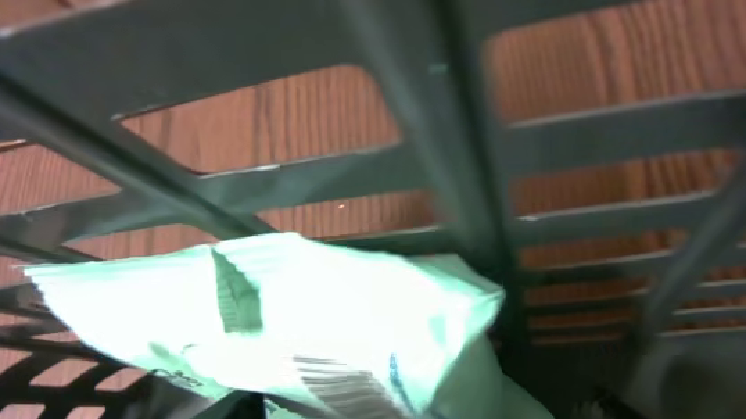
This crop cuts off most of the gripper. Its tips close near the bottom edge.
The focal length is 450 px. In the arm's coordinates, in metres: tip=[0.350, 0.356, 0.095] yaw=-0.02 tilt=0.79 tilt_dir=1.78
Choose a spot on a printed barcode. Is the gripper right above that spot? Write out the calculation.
Printed barcode: at (344, 391)
Going straight down, the gripper lands at: (412, 410)
Error right in the picture ~ -0.002 m
Error up in the picture ~ 0.003 m
Picture right, in the arm's axes = (cos(yaw), sin(yaw)) = (cos(-0.02), sin(-0.02)) = (1.000, -0.020)
Picture up, in the arm's axes = (-sin(yaw), cos(yaw)) = (0.020, 1.000)
Move = error right * picture right + error up * picture up = -0.002 * (1.000, -0.020) + 0.003 * (0.020, 1.000) = (-0.002, 0.003) m
Target = tip + move = (0.350, 0.356) + (-0.002, 0.003) = (0.348, 0.359) m
Length of the move = sqrt((-0.002)**2 + 0.003**2) = 0.004 m
Lined up (within 0.02 m)? 0.004 < 0.02, so yes
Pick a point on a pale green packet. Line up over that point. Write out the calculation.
Pale green packet: at (289, 333)
Going straight down, the gripper lands at: (412, 410)
Error right in the picture ~ -0.008 m
Error up in the picture ~ 0.011 m
Picture right, in the arm's axes = (cos(yaw), sin(yaw)) = (cos(-0.02), sin(-0.02)) = (1.000, -0.020)
Picture up, in the arm's axes = (-sin(yaw), cos(yaw)) = (0.020, 1.000)
Move = error right * picture right + error up * picture up = -0.008 * (1.000, -0.020) + 0.011 * (0.020, 1.000) = (-0.008, 0.011) m
Target = tip + move = (0.350, 0.356) + (-0.008, 0.011) = (0.342, 0.367) m
Length of the move = sqrt((-0.008)**2 + 0.011**2) = 0.014 m
Lined up already (within 0.02 m)? 0.014 < 0.02, so yes
